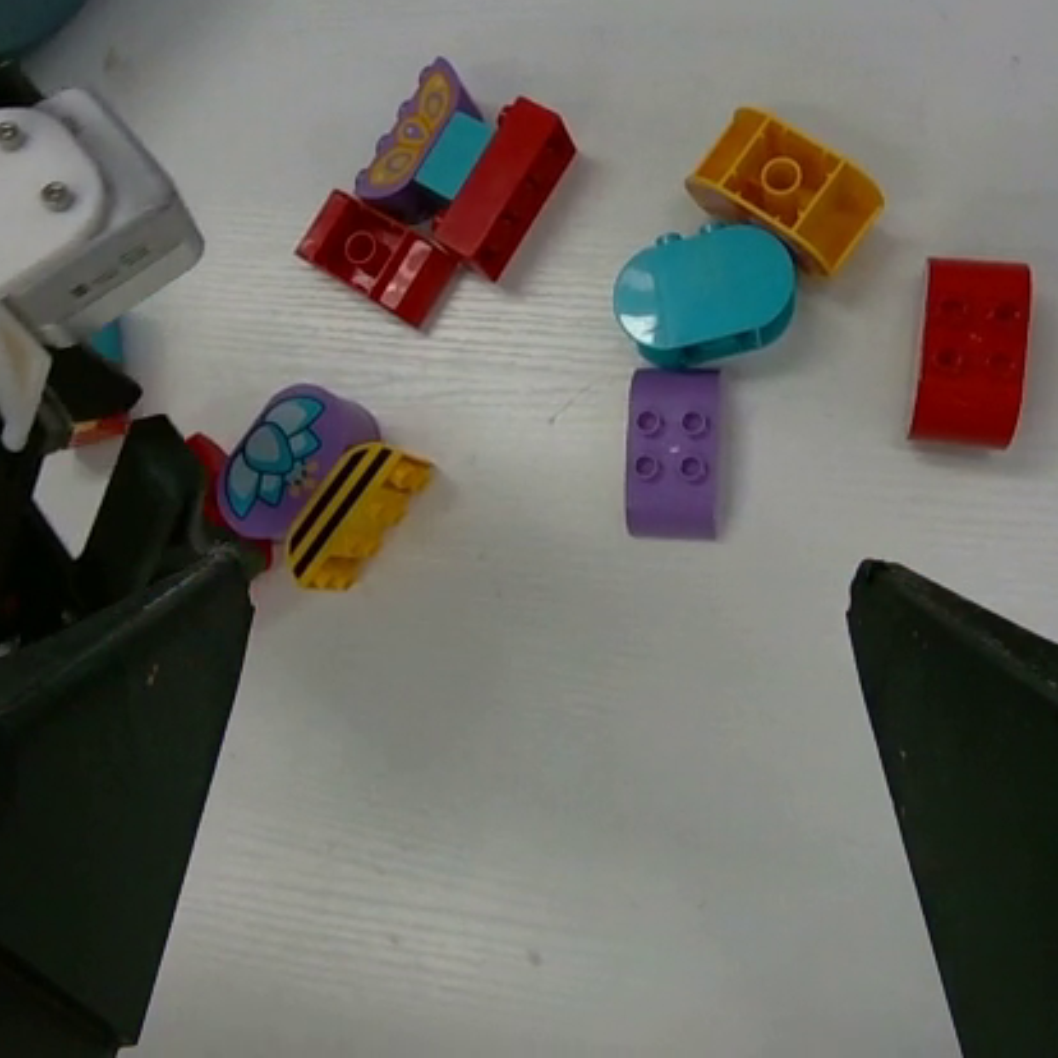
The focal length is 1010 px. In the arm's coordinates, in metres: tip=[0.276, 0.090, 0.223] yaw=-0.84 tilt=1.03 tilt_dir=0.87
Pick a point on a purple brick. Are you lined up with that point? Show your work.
Purple brick: pixel (673, 425)
Where the gripper would land, going straight down: (696, 596)
Offset right in the image ≈ -0.005 m
Offset up in the image ≈ 0.059 m
Image right, in the arm's axes = (cos(yaw), sin(yaw)) = (cos(-0.84), sin(-0.84)) = (0.667, -0.745)
Image up, in the arm's axes = (-sin(yaw), cos(yaw)) = (0.745, 0.667)
Move = offset right · image right + offset up · image up = -0.005 · (0.667, -0.745) + 0.059 · (0.745, 0.667) = (0.041, 0.043) m
Target = tip + move = (0.276, 0.090) + (0.041, 0.043) = (0.317, 0.133) m
Length of the move = √(0.041² + 0.043²) = 0.059 m
Lined up (within 0.02 m)? 0.059 ≥ 0.02, so no
